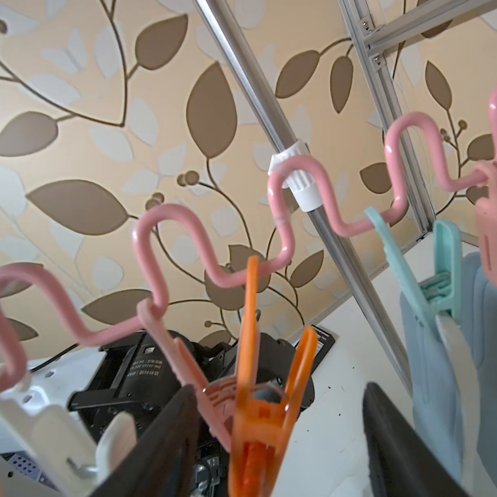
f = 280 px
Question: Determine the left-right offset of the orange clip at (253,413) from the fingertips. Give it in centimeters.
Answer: left by 0.8 cm

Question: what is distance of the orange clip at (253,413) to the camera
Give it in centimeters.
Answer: 9.4 cm

